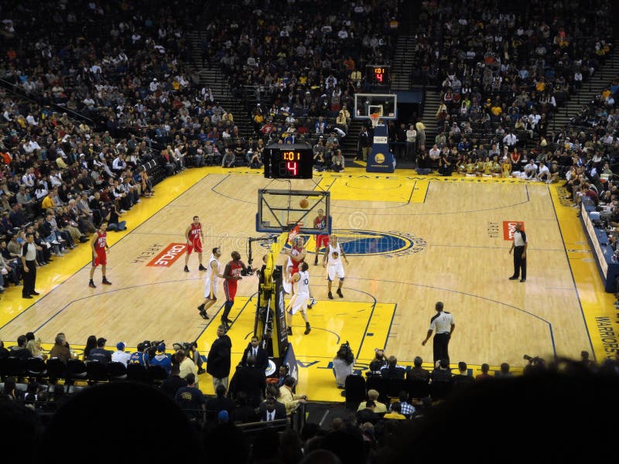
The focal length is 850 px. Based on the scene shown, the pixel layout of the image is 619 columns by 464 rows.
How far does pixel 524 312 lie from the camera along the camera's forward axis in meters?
17.7

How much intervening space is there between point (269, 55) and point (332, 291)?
2390 cm

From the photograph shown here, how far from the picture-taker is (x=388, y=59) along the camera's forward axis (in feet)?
134

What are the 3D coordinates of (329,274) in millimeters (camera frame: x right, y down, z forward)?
(421, 900, 18141)

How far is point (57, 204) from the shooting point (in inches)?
945

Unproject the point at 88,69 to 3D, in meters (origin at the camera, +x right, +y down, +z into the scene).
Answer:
(-9.41, -6.90, 36.19)

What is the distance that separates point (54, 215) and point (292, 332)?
910 centimetres

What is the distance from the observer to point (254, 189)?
2980 centimetres

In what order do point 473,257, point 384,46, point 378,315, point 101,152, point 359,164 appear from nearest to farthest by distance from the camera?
1. point 378,315
2. point 473,257
3. point 101,152
4. point 359,164
5. point 384,46

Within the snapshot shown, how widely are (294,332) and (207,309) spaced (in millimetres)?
2177

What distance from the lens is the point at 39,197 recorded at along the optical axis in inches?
955

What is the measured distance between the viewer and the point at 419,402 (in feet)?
42.6

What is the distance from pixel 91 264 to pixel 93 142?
10.7 metres

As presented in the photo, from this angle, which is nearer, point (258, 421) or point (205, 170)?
point (258, 421)

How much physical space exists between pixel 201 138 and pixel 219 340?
74.5 ft

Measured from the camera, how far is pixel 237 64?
133ft

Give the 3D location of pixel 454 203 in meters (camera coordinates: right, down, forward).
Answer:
(4.77, -0.95, 27.95)

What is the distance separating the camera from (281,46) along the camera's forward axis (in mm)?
41250

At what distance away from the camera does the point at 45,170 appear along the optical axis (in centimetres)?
2562

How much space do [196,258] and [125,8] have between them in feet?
82.8

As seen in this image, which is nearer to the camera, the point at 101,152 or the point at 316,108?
the point at 101,152

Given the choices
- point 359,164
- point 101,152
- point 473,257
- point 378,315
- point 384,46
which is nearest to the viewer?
point 378,315

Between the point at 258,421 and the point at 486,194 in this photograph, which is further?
the point at 486,194
